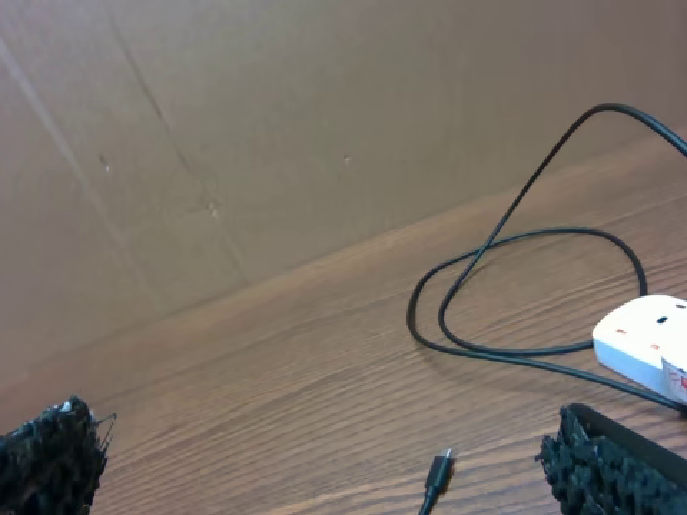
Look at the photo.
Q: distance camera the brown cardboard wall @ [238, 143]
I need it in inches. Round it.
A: It's roughly 23 inches from the lens.
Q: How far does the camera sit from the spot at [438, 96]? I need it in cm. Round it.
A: Roughly 57 centimetres from the viewpoint.
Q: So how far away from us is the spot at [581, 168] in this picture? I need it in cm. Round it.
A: That's 58 centimetres.
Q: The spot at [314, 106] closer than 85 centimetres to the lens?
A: Yep
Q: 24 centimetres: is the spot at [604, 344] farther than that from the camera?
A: Yep
